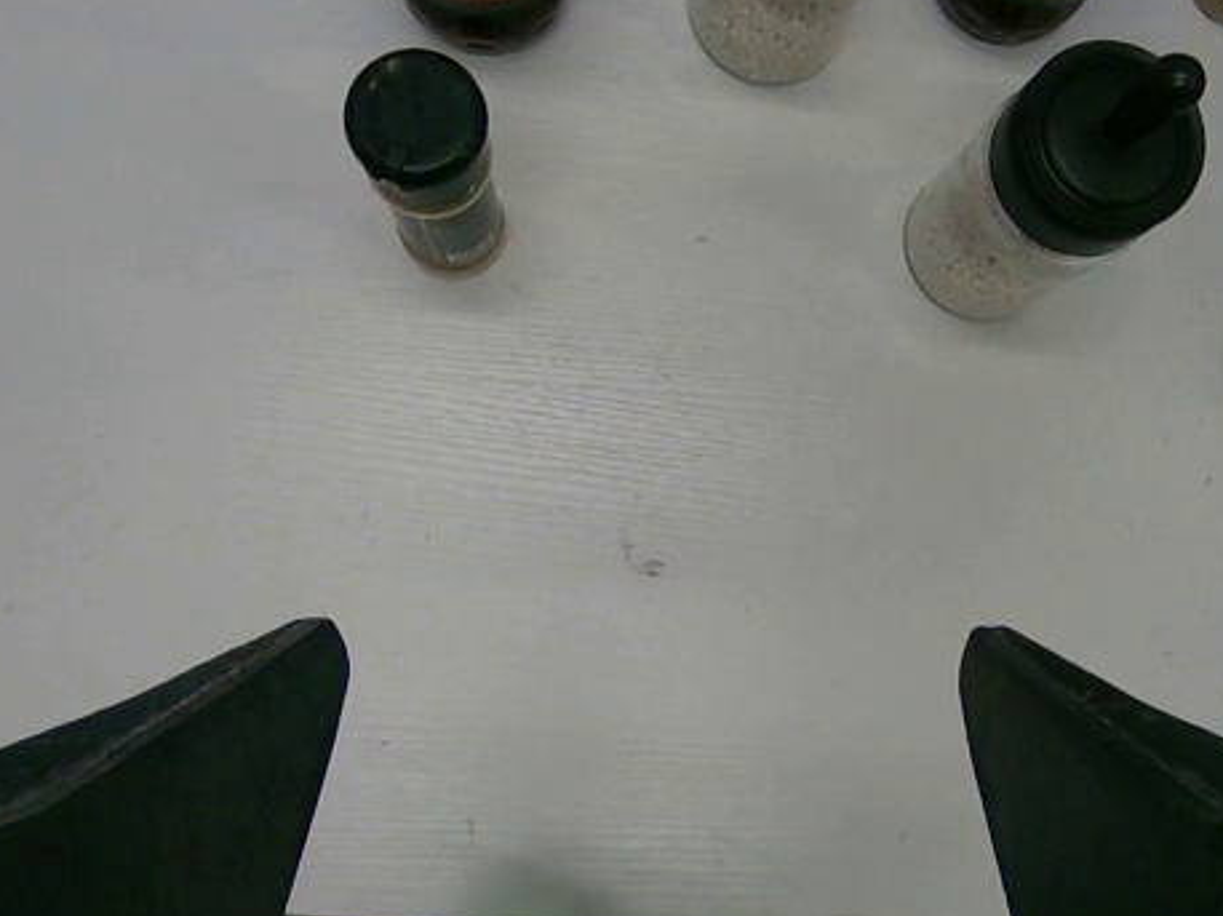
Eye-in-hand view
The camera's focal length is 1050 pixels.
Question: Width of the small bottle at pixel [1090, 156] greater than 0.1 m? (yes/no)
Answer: no

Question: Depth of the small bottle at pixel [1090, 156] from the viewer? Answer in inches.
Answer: About 12.2 in.

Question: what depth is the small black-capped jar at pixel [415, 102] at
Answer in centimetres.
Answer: Roughly 29.2 cm from the viewpoint.

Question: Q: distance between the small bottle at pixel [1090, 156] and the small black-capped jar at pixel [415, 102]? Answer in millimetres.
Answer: Roughly 198 mm.

